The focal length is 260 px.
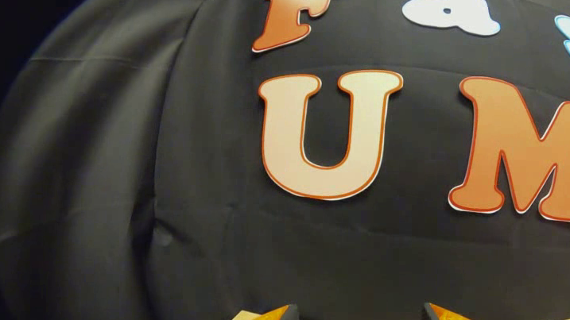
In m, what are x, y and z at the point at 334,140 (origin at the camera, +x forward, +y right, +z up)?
(0.526, 0.101, 0.048)

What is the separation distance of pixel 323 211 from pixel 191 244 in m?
0.370

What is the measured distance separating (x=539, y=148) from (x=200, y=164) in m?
0.771

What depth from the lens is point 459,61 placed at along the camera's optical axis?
1.324ft

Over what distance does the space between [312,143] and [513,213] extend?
0.456 metres

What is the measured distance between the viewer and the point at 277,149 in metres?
0.589

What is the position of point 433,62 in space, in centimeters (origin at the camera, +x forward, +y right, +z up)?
(43.1, 28.0, 25.0)

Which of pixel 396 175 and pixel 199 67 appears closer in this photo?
pixel 396 175

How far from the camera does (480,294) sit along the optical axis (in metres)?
0.355

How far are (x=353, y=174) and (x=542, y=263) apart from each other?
49.6cm

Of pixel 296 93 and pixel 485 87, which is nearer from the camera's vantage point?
pixel 485 87

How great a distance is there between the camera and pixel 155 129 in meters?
0.609

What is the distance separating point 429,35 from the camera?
0.440 meters

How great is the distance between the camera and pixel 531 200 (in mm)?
311

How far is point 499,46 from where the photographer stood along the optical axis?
366 millimetres

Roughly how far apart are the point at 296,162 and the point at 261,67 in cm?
32.4

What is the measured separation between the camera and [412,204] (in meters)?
0.436

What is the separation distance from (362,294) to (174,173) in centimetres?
57.0

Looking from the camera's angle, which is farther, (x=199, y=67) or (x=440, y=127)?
(x=199, y=67)

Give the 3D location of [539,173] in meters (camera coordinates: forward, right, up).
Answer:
(0.305, 0.474, 0.002)

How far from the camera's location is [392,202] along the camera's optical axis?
45.4 cm
